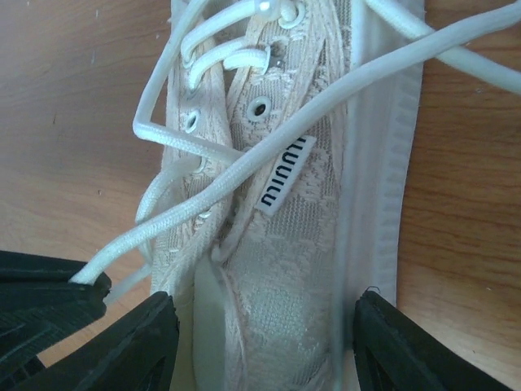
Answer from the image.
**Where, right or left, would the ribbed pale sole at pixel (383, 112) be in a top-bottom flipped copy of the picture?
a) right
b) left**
a

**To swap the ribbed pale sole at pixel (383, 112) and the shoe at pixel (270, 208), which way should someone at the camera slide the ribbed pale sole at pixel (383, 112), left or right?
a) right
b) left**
b

